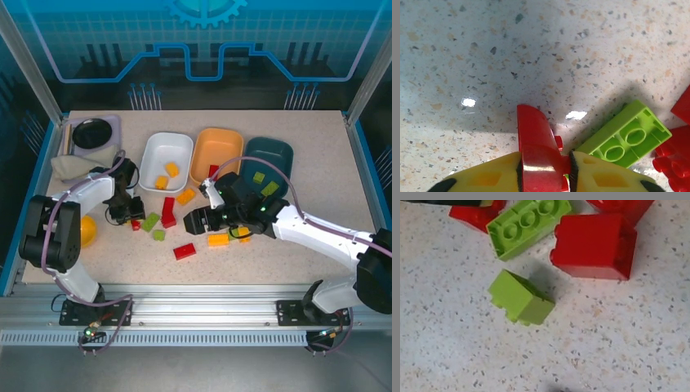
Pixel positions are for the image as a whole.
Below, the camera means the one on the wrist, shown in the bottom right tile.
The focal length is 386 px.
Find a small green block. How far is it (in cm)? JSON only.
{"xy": [518, 296], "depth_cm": 24.4}
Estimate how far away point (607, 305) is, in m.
0.243
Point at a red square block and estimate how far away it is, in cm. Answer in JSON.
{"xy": [593, 244], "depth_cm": 22.0}
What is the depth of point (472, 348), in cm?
30.0
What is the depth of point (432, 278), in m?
0.336
